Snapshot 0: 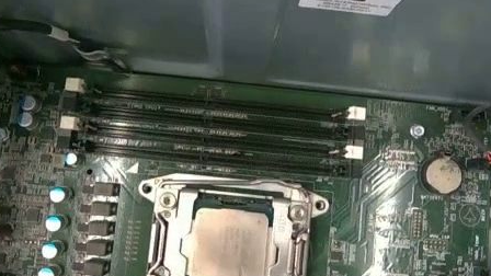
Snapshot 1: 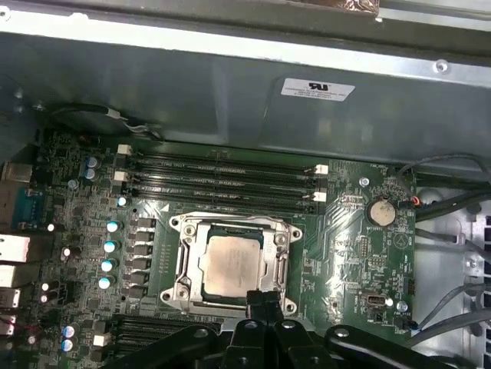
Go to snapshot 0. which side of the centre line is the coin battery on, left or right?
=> Right.
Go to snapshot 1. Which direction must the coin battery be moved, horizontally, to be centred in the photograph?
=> Left.
